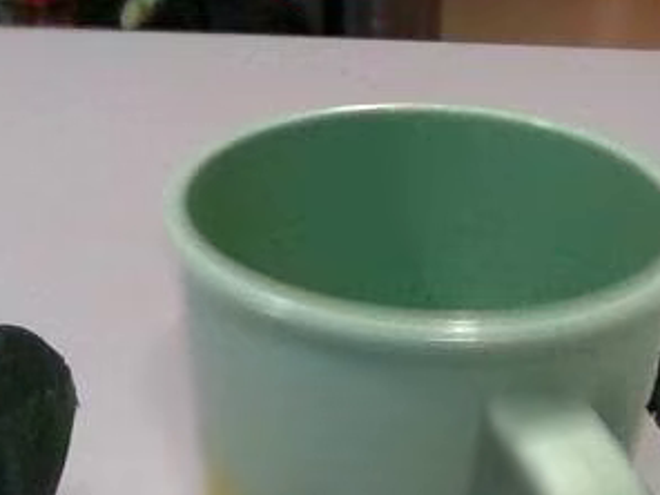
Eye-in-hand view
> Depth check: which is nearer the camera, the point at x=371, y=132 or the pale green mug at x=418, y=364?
Pretty sure it's the pale green mug at x=418, y=364.
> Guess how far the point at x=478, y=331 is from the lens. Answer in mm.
That's 115 mm.
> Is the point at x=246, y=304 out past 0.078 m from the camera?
yep
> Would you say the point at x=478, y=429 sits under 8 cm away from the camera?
nope
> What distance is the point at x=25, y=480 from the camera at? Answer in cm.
8.2 cm, roughly.
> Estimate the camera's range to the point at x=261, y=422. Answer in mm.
Estimated at 133 mm.
